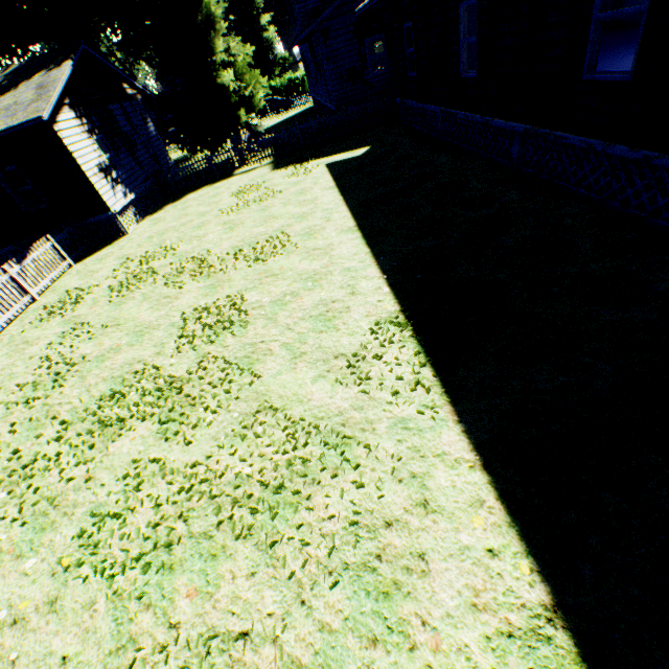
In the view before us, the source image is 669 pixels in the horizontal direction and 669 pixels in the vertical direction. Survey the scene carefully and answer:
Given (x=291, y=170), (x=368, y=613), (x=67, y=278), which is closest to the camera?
(x=368, y=613)

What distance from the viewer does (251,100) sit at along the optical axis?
63.7ft

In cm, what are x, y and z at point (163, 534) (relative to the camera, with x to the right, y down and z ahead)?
(-192, 224, 375)

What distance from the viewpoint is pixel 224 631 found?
2.92m

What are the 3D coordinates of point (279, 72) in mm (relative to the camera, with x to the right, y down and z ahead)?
(-8065, -38480, 49156)

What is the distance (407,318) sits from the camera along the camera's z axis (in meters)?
5.41

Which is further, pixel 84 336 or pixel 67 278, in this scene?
pixel 67 278

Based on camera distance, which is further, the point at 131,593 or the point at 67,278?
the point at 67,278

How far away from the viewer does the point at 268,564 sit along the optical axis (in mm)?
3229

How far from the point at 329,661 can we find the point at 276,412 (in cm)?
262

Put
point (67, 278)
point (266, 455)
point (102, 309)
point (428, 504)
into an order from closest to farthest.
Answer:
1. point (428, 504)
2. point (266, 455)
3. point (102, 309)
4. point (67, 278)

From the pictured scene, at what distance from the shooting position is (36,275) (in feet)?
37.4

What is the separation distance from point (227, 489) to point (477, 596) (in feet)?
8.99

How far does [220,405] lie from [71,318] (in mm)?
7122

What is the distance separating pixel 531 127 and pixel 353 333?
6.49 metres

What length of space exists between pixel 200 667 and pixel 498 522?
279 cm

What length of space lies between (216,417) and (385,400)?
8.09 ft

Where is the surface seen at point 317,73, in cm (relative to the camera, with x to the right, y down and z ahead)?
(-118, -1790, 2295)

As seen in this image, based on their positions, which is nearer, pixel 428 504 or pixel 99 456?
pixel 428 504

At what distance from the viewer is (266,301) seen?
23.1ft

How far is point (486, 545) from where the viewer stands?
288cm

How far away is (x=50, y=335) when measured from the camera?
873 cm

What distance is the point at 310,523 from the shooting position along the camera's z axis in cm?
341
